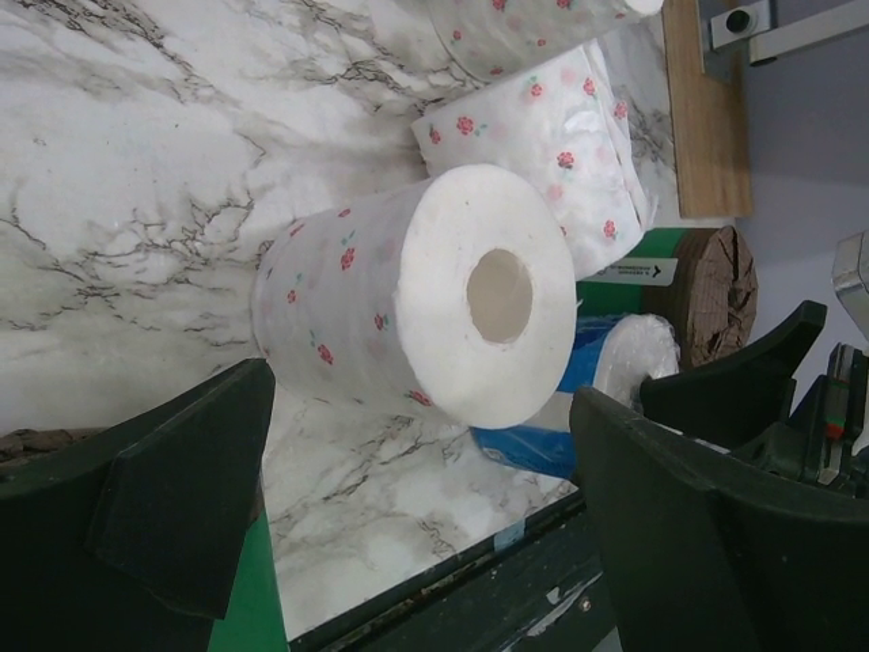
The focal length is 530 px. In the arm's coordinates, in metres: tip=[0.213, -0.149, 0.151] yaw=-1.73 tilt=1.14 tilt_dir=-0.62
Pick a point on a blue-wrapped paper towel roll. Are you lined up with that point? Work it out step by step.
Blue-wrapped paper towel roll: at (619, 352)
Spot straight below the gripper: (221, 389)
Error right in the picture ≈ 0.181 m
Error up in the picture ≈ 0.018 m
Picture right, in the arm's axes = (cos(yaw), sin(yaw)) = (cos(-1.73), sin(-1.73)) = (-0.159, -0.987)
Picture up, in the arm's axes = (-sin(yaw), cos(yaw)) = (0.987, -0.159)
Move = error right × picture right + error up × picture up = 0.181 × (-0.159, -0.987) + 0.018 × (0.987, -0.159) = (-0.011, -0.182) m
Goal = tip + move = (0.213, -0.149) + (-0.011, -0.182) = (0.202, -0.331) m
Distance to move = √((-0.011)² + (-0.182)²) = 0.182 m
Lined up (within 0.02 m)? 0.182 ≥ 0.02, so no
